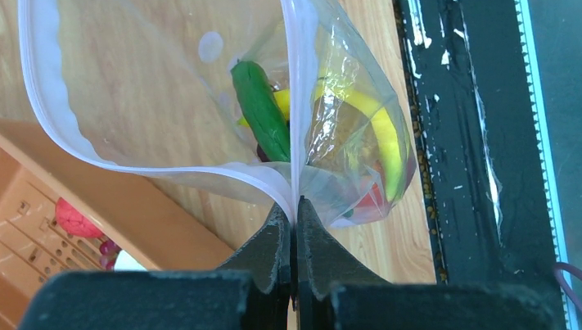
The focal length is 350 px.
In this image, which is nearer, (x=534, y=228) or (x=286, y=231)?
(x=286, y=231)

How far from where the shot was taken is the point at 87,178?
0.34m

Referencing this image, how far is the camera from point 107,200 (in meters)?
0.33

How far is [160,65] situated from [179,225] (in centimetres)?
20.6

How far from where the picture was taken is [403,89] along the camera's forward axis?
1.316 ft

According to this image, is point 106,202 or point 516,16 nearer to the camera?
point 106,202

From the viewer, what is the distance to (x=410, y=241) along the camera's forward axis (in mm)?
416

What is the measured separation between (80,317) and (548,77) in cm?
46.4

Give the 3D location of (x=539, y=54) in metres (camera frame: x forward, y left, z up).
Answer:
(0.371, -0.268, 0.119)

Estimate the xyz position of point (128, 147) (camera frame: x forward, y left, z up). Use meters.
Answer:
(0.464, 0.213, 0.023)

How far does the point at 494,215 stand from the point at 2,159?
588mm

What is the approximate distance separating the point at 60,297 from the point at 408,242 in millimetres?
423

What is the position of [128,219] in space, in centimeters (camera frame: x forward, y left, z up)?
(32.4, 14.7, -5.0)

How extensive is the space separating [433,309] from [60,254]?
1.840 ft

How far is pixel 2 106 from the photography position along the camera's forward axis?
19.43 inches

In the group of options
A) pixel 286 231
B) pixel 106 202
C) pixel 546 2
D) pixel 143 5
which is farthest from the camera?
pixel 143 5

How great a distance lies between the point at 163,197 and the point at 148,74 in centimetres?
15.9

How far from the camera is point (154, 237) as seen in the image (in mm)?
329

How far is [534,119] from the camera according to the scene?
37.8cm

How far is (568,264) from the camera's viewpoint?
0.39 metres

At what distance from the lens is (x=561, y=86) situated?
0.37m

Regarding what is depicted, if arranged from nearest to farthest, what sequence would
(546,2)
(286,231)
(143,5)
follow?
(286,231) → (546,2) → (143,5)

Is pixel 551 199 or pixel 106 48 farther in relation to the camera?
pixel 106 48
